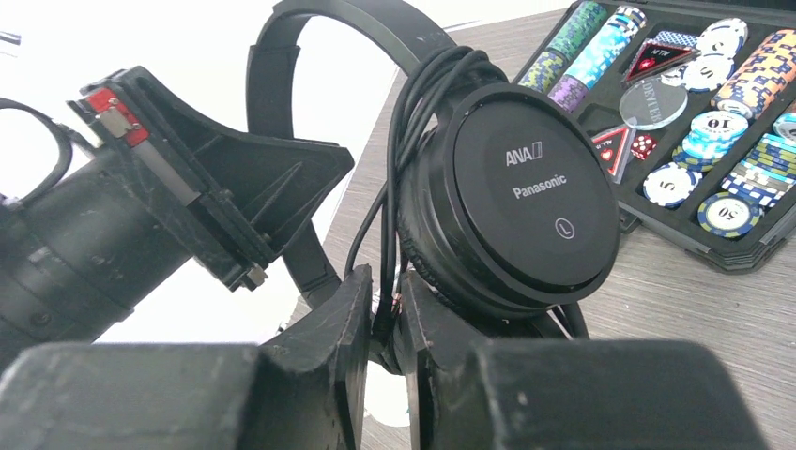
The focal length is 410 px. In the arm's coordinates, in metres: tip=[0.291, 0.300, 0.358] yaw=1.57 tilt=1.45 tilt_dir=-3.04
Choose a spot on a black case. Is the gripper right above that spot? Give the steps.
Black case: at (739, 255)
Going straight down, the gripper lands at: (624, 394)
Gap right in the picture ~ 0.120 m
Gap up in the picture ~ 0.084 m
Picture right, in the arm's axes = (cos(yaw), sin(yaw)) = (cos(1.57), sin(1.57)) = (0.001, 1.000)
Picture up, in the arm's axes = (-sin(yaw), cos(yaw)) = (-1.000, 0.001)
Move = gap right * picture right + gap up * picture up = 0.120 * (0.001, 1.000) + 0.084 * (-1.000, 0.001) = (-0.084, 0.120) m
New position = tip + move = (0.291, 0.300) + (-0.084, 0.120) = (0.207, 0.420) m
Length of the move = sqrt((-0.084)**2 + 0.120**2) = 0.146 m
Lined up (within 0.02 m)? 0.146 >= 0.02, so no
